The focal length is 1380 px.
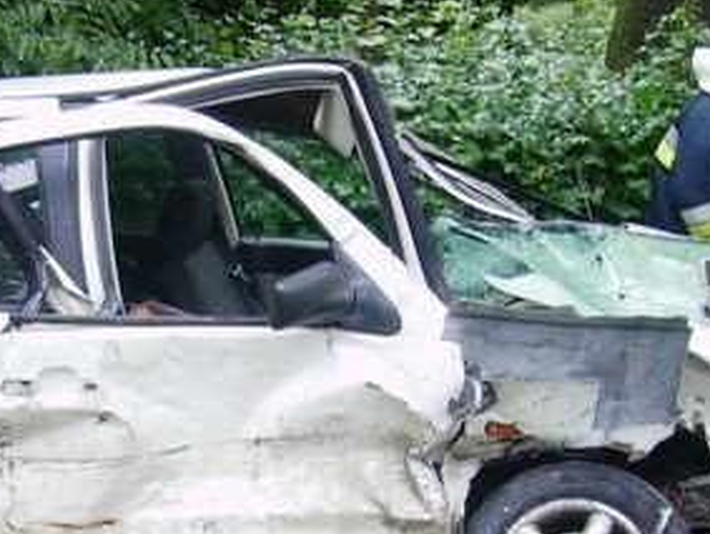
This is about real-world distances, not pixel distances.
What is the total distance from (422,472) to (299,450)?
0.37 m

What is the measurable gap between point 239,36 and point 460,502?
17.5ft

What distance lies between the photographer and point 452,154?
275 inches

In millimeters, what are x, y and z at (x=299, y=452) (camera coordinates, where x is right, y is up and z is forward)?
(-161, -542, 3989)

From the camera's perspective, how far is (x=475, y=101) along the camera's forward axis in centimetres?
723

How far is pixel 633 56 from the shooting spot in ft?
29.2

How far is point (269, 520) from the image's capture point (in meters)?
4.00

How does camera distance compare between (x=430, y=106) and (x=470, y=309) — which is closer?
(x=470, y=309)

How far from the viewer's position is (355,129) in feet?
14.3

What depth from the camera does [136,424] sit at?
387 cm

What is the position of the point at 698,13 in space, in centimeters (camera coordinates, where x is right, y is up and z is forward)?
(210, 154, 874)

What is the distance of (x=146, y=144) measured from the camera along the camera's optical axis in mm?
4504

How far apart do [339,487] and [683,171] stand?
250 centimetres

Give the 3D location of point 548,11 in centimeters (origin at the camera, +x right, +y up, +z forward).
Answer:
(204, 270, 1502)

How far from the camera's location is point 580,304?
4356 millimetres

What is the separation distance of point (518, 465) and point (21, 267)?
1625mm

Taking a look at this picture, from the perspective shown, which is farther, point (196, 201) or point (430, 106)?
point (430, 106)

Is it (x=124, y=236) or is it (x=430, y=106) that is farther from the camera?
(x=430, y=106)

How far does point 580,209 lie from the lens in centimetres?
688

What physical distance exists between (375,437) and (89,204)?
108 cm

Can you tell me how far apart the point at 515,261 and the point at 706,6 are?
477 centimetres
